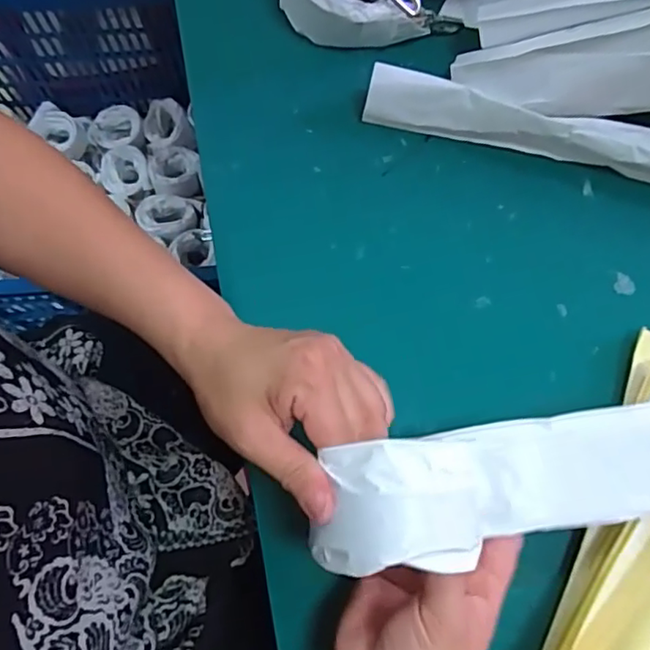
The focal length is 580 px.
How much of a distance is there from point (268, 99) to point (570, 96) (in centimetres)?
22.0

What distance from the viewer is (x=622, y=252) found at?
0.41 metres

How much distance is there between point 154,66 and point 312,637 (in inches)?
40.24

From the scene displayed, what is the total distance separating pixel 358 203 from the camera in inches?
16.12

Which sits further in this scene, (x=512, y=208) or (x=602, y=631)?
(x=512, y=208)

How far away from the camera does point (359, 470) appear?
0.27 metres

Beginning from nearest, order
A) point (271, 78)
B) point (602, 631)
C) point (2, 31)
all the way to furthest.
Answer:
1. point (602, 631)
2. point (271, 78)
3. point (2, 31)

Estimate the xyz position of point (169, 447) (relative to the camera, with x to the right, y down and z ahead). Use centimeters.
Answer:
(-11.7, 8.9, 44.7)

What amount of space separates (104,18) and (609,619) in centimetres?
99.3

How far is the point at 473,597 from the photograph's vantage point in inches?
12.22

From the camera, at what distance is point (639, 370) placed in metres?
0.38

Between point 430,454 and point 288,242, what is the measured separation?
19.5 centimetres

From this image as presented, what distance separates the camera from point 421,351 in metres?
0.39

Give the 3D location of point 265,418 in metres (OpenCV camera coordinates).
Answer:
(-0.028, 0.042, 0.282)

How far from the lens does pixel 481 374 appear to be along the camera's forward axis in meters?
0.39

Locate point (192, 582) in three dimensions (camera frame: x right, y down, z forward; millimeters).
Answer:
(-91, 174, 419)

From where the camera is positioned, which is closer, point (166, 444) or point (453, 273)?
point (453, 273)

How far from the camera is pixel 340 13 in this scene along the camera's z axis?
1.289 ft

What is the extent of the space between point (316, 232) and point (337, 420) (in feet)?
0.55

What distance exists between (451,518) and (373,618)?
9.3cm

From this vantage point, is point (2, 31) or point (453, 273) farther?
point (2, 31)

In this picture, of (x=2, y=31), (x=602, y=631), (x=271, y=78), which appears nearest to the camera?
(x=602, y=631)

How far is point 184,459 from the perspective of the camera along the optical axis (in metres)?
0.44
